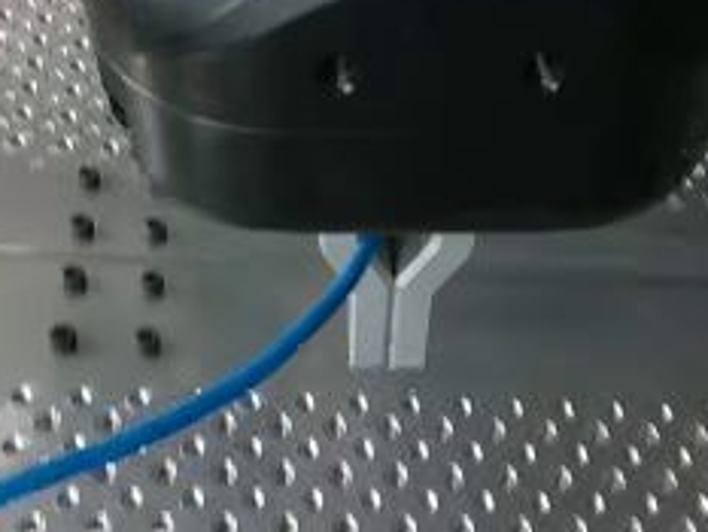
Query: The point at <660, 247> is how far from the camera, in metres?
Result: 0.430
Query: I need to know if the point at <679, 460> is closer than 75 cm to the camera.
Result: Yes
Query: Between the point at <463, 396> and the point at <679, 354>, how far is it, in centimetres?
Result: 9.9
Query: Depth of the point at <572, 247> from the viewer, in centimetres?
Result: 42.0
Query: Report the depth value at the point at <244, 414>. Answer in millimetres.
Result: 326
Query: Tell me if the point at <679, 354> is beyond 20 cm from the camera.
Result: Yes
